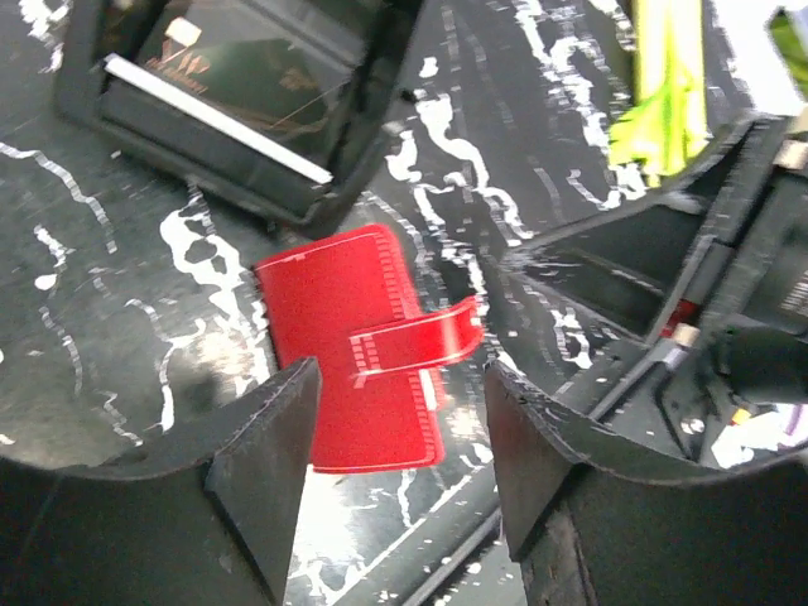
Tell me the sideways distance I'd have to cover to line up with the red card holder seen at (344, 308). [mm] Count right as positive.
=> -26
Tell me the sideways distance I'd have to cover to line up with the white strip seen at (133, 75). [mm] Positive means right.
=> -96
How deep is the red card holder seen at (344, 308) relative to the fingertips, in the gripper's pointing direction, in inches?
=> 2.3
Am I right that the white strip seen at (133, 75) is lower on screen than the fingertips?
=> no
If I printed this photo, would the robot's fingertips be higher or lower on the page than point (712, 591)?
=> higher
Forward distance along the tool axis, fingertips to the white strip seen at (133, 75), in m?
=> 0.093
